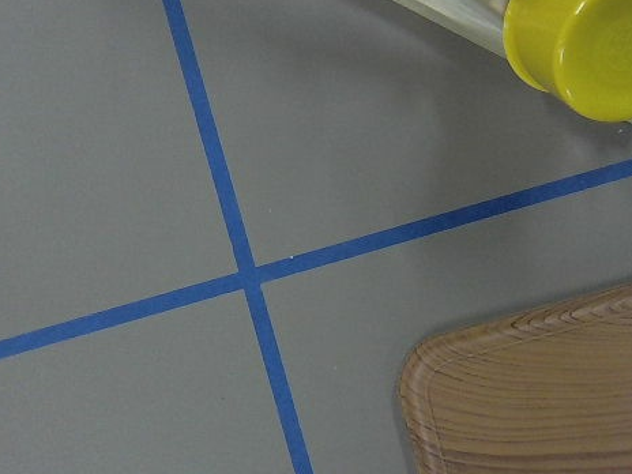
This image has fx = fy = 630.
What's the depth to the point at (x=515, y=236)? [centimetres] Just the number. 37.3
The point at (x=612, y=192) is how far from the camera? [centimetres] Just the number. 37.6
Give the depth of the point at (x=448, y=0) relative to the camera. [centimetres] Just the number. 35.9
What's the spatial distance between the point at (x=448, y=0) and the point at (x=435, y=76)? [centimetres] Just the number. 4.3
